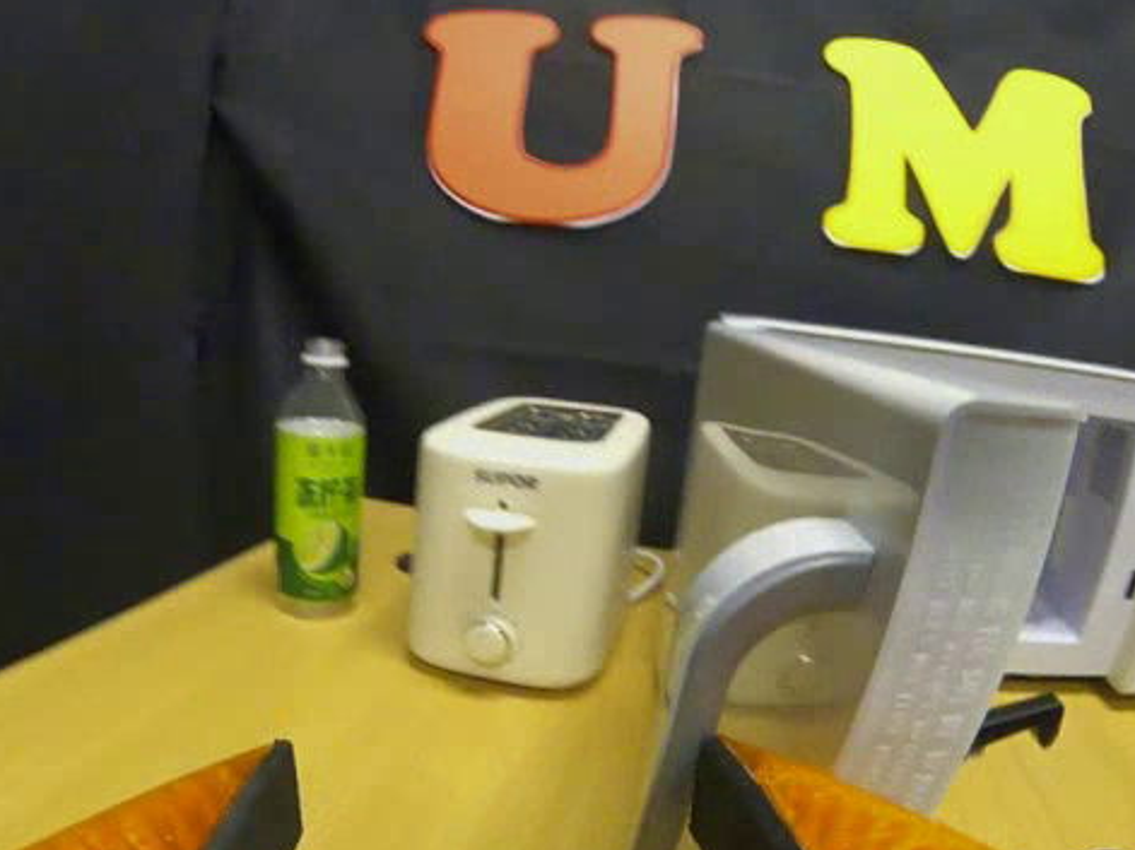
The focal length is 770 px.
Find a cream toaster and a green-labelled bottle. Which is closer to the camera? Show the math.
Cream toaster: at (526, 538), depth ≈ 41.1 cm
Green-labelled bottle: at (321, 482), depth ≈ 48.2 cm
Depths: 41.1 < 48.2
Closer: cream toaster
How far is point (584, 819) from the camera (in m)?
0.32
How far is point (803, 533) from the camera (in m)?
0.14
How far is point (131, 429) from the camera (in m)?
0.83
